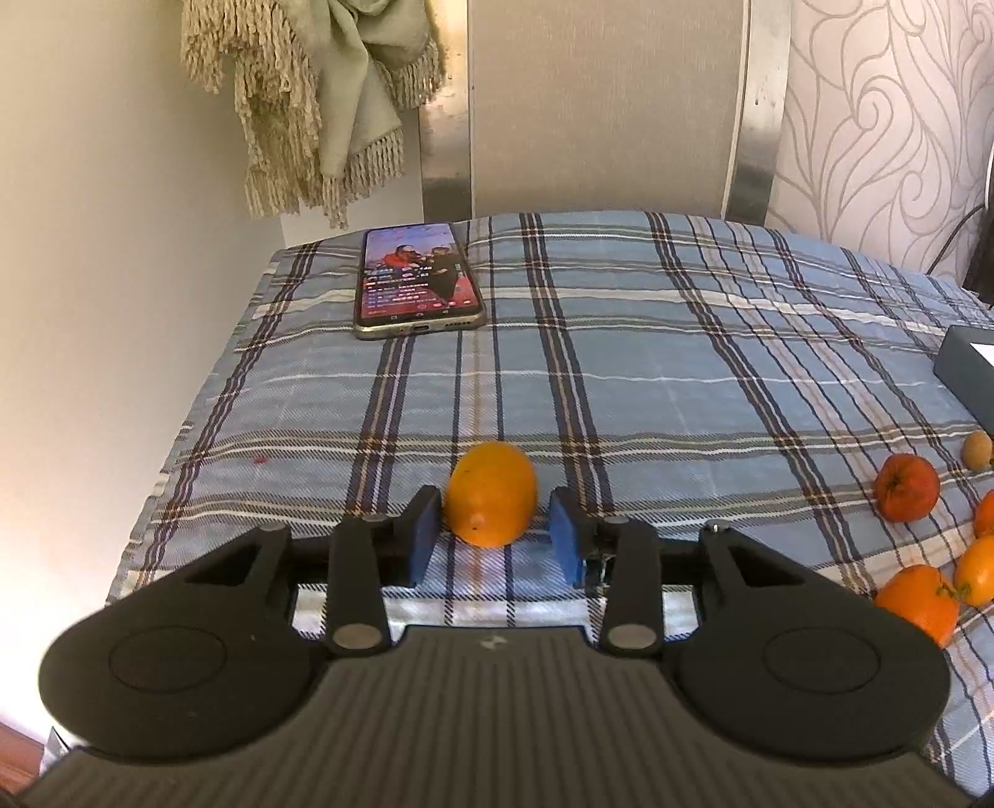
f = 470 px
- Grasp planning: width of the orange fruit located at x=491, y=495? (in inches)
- 1.1 in
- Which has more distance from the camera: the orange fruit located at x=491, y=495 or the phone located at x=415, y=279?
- The phone lies farther out.
